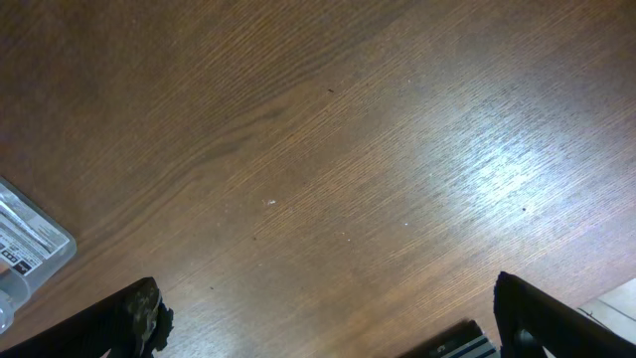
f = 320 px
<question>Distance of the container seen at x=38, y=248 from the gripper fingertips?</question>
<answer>30.4 cm</answer>
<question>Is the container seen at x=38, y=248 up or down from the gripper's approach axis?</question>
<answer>down</answer>
